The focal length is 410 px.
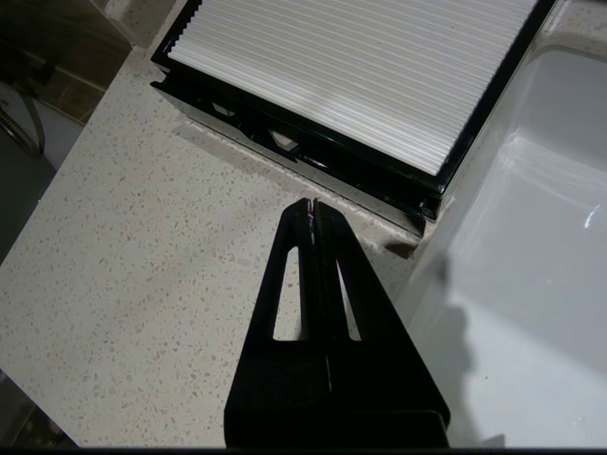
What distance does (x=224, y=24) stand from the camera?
0.272 m

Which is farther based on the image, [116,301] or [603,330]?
[603,330]

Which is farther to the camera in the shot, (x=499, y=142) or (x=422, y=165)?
(x=499, y=142)

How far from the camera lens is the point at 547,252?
39.0cm

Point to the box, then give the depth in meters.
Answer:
[368, 69], 0.237 meters

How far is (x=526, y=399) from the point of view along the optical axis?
0.363 metres

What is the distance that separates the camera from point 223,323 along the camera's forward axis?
0.296m

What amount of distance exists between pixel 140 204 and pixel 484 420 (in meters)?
0.351

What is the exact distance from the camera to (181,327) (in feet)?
0.994

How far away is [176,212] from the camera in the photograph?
0.325 meters

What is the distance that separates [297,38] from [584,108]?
0.797ft

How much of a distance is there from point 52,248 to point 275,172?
21.2 cm

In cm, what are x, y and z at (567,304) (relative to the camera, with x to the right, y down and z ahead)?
(23.7, 6.9, 37.8)

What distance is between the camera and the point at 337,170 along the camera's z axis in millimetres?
237

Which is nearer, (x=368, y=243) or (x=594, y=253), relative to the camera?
(x=368, y=243)

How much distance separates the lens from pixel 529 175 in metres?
0.405

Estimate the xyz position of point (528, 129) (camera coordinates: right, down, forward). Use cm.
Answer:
(21.2, -9.2, 39.4)

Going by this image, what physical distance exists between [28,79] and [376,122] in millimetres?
833
